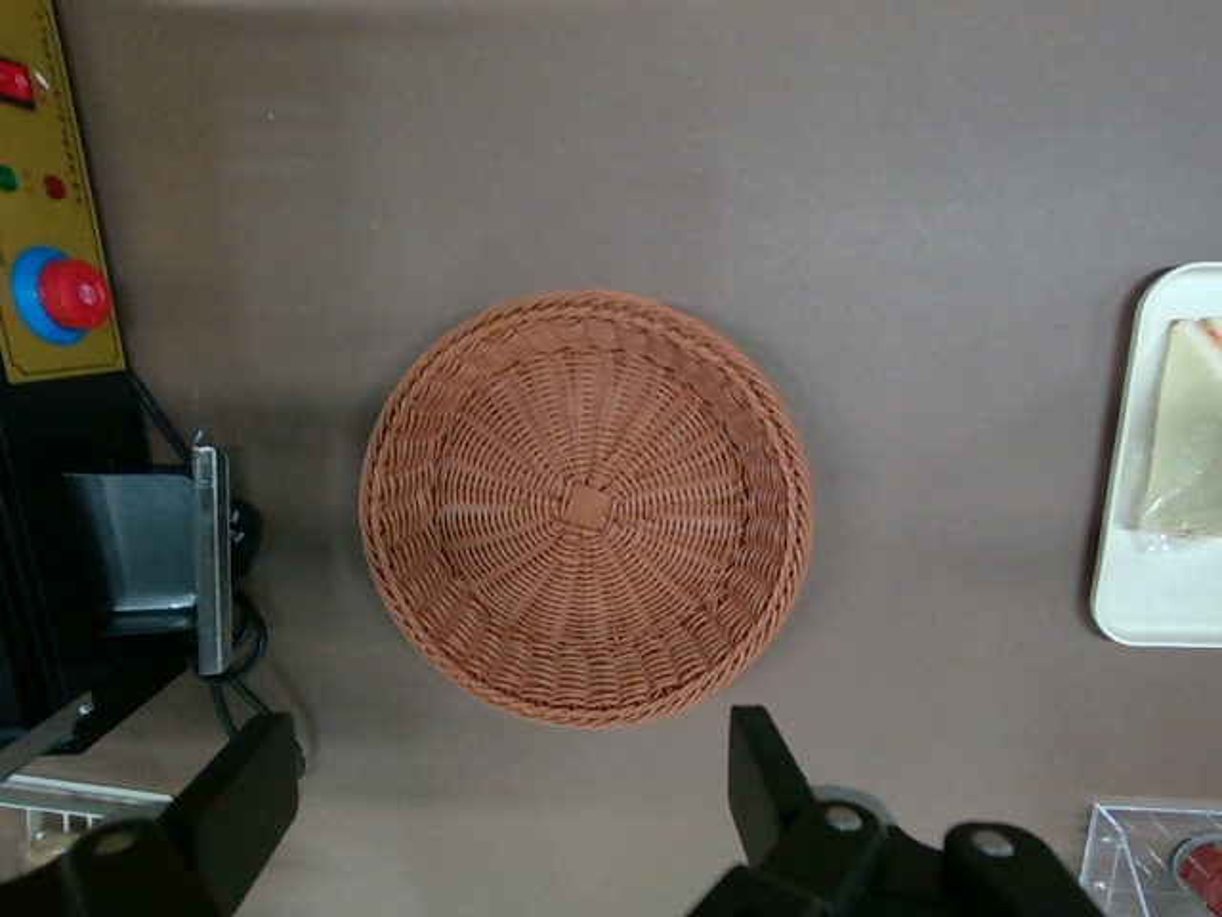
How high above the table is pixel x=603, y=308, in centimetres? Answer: 5.6 centimetres
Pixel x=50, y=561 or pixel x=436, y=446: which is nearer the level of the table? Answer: Pixel x=436, y=446
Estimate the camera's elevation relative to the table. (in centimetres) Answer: 51.1 centimetres
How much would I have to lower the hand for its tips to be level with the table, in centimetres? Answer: 36.4 centimetres
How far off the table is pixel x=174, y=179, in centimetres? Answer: 0.0 centimetres
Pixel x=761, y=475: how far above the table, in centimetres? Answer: 3.1 centimetres
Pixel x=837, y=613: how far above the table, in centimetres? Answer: 0.0 centimetres
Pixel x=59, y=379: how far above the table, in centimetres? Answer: 7.5 centimetres
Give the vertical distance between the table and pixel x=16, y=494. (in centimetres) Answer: 12.5 centimetres
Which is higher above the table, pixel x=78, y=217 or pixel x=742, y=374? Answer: Pixel x=742, y=374
